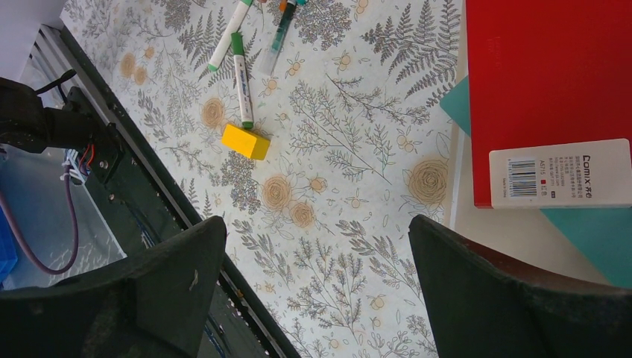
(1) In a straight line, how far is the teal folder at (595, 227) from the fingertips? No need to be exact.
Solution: 21 cm
